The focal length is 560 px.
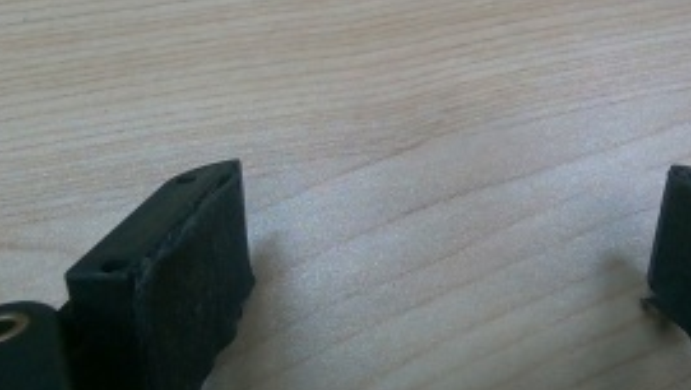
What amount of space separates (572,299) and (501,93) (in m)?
0.047

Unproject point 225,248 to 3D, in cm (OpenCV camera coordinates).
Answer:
(-1.7, 0.8, 8.2)

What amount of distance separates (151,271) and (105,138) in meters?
0.069

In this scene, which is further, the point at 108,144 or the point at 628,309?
the point at 108,144

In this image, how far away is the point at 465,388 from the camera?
93 millimetres

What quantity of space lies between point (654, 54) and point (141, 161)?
0.378ft

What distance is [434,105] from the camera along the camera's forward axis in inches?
4.67

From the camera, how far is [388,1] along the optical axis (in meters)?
0.133

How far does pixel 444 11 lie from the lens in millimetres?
130

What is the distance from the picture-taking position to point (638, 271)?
0.099 m

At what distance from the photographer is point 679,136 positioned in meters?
0.110

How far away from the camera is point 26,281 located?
109mm

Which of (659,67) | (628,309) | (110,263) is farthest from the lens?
(659,67)

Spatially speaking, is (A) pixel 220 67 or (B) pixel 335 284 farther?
(A) pixel 220 67

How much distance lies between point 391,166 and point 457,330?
0.115 ft

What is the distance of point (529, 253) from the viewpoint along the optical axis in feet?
0.335

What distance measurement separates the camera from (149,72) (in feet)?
0.423

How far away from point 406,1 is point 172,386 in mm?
101

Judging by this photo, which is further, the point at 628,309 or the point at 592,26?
the point at 592,26

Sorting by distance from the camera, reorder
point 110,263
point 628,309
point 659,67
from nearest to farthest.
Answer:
point 110,263 → point 628,309 → point 659,67

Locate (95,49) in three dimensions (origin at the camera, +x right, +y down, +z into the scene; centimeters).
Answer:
(-5.7, -3.4, 13.3)

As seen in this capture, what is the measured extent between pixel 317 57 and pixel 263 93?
0.015 meters

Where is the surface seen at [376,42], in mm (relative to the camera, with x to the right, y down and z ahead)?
(7, -35, 128)
